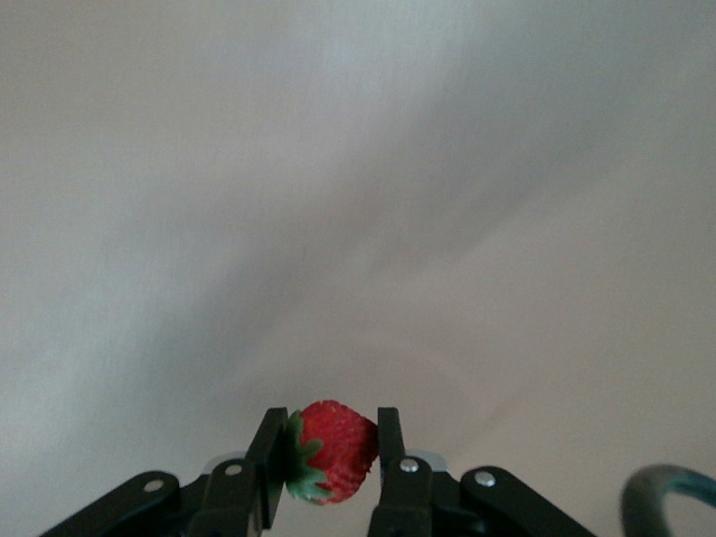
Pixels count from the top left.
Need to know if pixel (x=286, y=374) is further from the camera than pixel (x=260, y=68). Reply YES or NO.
YES
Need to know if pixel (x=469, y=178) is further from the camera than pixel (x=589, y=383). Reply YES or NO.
NO
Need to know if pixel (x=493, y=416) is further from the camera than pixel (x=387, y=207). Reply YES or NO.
YES
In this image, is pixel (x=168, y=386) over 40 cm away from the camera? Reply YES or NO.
NO
